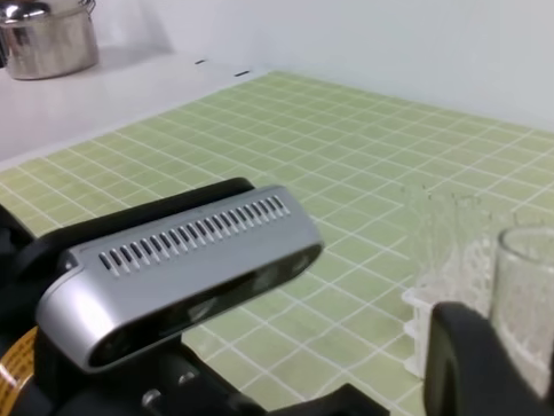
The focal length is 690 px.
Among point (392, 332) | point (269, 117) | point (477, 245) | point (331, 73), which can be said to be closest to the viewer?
point (477, 245)

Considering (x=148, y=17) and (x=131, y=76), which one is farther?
(x=148, y=17)

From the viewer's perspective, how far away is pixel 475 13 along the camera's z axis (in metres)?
0.928

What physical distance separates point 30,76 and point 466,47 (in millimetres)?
862

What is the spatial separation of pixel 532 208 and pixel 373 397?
12.48 inches

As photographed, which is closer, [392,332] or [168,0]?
[392,332]

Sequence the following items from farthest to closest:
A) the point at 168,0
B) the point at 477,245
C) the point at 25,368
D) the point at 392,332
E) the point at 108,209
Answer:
the point at 168,0, the point at 108,209, the point at 392,332, the point at 477,245, the point at 25,368

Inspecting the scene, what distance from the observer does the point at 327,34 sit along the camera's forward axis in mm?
1147

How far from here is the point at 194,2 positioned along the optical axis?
1397 millimetres

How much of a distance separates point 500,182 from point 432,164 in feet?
0.284

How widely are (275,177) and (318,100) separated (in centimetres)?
26.5

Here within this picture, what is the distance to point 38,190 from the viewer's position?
87.2 centimetres

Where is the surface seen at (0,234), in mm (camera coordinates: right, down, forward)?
(-113, 11, 283)

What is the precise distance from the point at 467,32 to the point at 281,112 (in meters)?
0.278

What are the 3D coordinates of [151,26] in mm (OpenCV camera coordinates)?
(-280, -404, 1555)

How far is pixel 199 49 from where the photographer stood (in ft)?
4.714

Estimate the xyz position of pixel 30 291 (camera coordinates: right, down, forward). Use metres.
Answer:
(-0.088, 0.030, 0.247)

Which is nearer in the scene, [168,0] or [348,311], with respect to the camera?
[348,311]

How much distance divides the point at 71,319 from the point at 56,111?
1014mm

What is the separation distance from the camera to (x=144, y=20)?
5.145 feet

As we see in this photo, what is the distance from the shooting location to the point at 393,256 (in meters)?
0.653

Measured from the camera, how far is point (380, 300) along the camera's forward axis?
0.592 meters

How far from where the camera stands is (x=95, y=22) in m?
1.704
